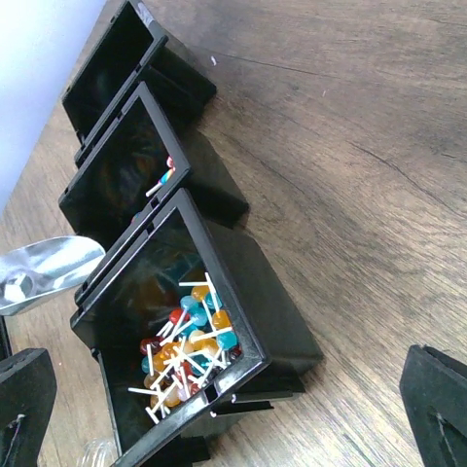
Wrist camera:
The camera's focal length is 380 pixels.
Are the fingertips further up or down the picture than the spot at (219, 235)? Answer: In the picture, the fingertips appear further down.
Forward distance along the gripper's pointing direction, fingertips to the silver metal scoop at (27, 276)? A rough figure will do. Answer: The silver metal scoop at (27, 276): 23 cm.
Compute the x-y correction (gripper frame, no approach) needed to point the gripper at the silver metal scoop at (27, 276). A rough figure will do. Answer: Go 19 cm to the left and 11 cm down.
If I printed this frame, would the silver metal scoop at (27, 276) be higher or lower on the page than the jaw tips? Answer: The silver metal scoop at (27, 276) is higher in the frame.
